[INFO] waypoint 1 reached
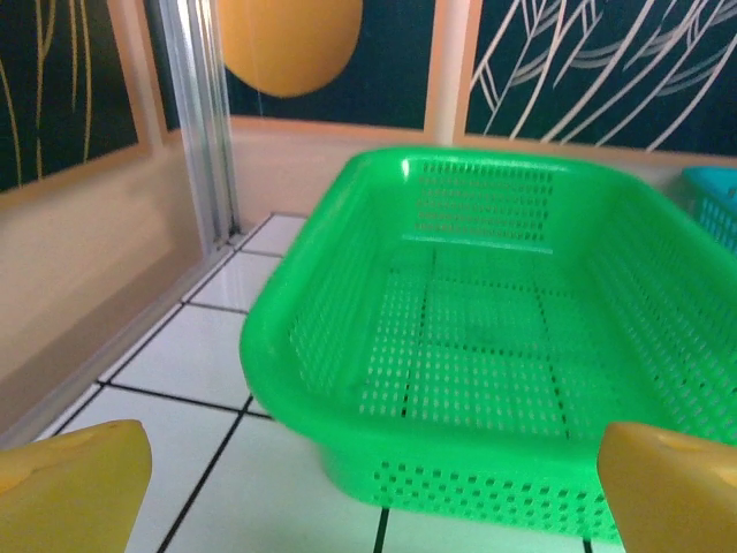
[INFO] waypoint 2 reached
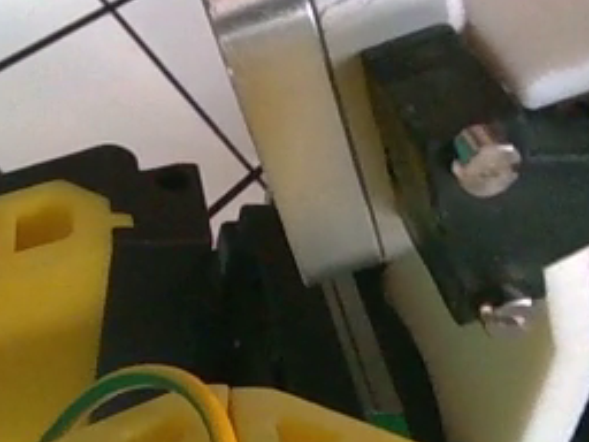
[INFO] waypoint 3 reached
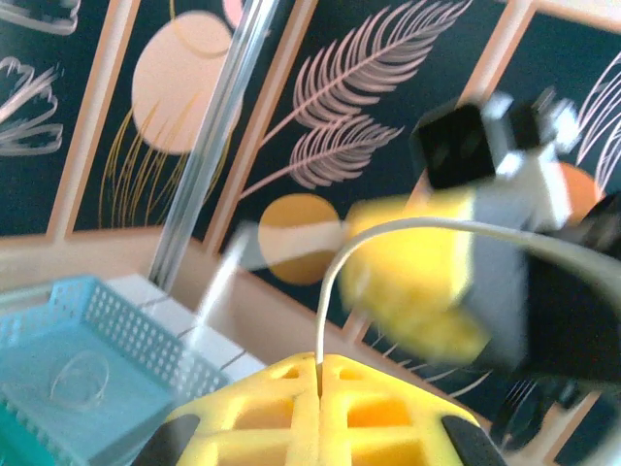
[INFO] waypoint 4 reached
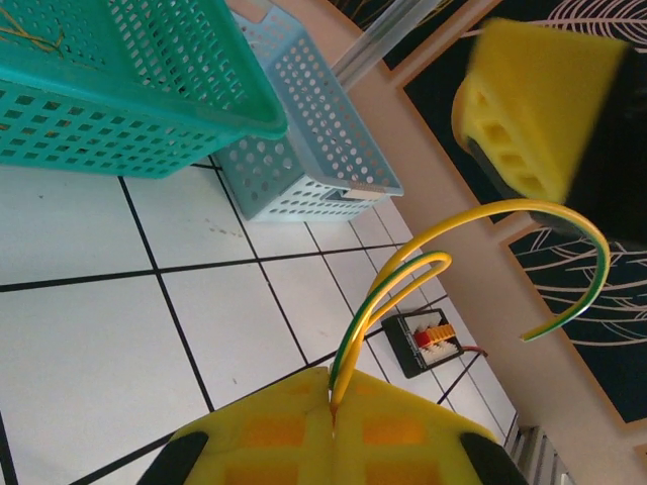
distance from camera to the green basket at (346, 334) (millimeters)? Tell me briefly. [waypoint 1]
Its depth is about 325mm.
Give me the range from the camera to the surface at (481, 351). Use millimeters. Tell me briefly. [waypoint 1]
Depth: 337mm.
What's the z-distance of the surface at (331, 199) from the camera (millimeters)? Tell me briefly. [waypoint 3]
The depth is 717mm.
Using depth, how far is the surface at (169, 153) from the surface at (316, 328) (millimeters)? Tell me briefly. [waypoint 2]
Roughly 262mm.
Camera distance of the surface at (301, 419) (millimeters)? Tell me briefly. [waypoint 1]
Around 164mm.
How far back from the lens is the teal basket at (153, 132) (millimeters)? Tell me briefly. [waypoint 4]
About 231mm from the camera.
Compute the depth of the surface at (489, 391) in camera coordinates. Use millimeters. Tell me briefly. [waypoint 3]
It's 635mm away.
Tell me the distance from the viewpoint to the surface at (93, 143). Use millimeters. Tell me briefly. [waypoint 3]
Looks like 580mm.
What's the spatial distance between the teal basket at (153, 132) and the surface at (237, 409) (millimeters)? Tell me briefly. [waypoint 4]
~203mm
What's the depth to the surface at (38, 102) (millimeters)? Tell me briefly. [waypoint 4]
Roughly 177mm from the viewpoint.
